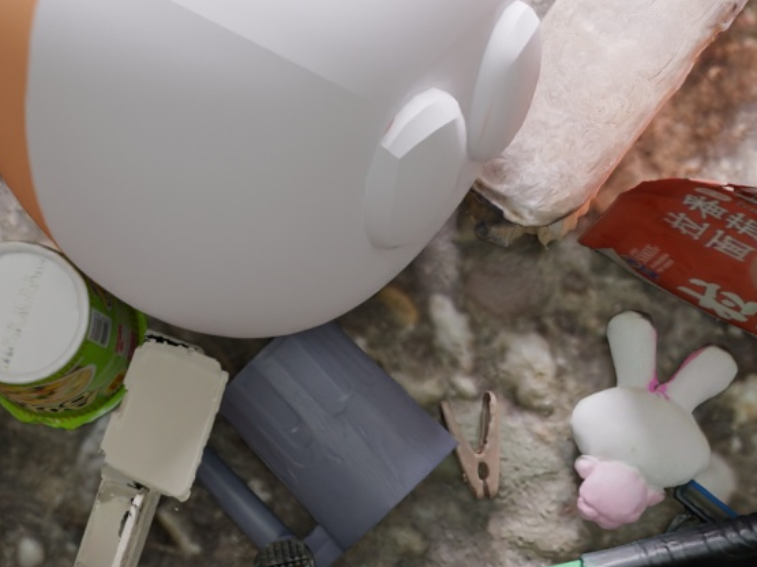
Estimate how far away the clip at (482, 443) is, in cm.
68.8
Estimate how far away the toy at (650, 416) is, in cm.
68.0
